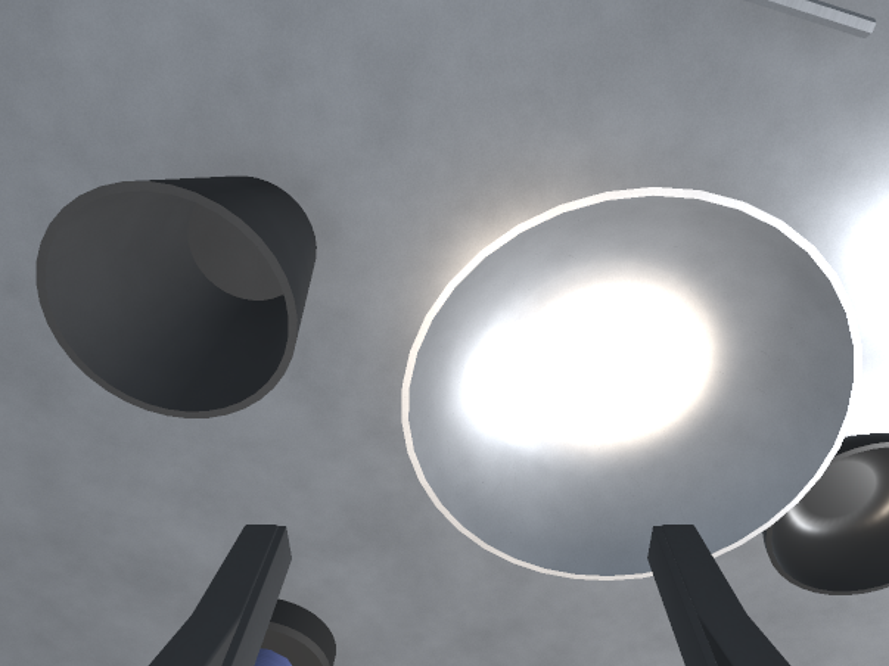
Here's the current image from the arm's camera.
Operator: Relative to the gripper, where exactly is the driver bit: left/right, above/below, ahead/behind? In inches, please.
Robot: right: 5.3 inches, up: 4.4 inches, forward: 6.2 inches
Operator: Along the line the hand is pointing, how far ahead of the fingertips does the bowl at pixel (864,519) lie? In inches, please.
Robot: 6.3 inches
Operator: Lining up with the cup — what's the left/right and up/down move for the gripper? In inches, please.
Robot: left: 5.0 inches, up: 0.3 inches
